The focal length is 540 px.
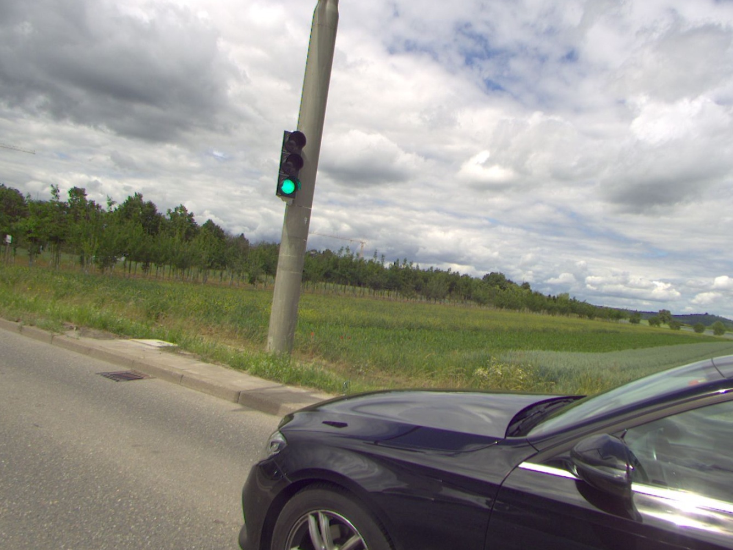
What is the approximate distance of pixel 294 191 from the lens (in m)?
7.39

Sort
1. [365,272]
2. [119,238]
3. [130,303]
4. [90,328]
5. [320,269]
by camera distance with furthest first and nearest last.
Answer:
[365,272] > [320,269] > [119,238] > [130,303] > [90,328]

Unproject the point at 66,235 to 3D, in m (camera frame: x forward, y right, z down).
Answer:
(42.94, -22.58, -2.87)

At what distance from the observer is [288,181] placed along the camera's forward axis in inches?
290

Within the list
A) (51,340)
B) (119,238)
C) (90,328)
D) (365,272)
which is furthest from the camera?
(365,272)

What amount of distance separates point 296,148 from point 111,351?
12.1ft

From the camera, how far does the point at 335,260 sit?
229 ft

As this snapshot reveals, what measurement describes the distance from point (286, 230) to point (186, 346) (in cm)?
258

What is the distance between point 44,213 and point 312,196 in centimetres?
4052

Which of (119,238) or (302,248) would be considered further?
(119,238)

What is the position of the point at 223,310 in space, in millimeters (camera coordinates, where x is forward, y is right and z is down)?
(21171, -5411, 1305)

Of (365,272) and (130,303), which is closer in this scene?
(130,303)

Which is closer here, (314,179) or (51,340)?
(314,179)

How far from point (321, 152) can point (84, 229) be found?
126ft

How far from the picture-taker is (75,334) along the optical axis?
8.78 meters

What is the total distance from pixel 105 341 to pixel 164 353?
1.14 metres

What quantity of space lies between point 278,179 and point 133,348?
338 centimetres

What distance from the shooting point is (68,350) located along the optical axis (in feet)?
26.6

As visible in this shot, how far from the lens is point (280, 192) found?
24.1ft

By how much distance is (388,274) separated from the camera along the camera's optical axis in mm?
72799

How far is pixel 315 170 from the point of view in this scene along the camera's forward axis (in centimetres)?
763

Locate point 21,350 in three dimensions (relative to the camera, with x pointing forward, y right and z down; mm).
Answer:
(7685, -4650, 986)

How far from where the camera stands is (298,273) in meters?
7.61
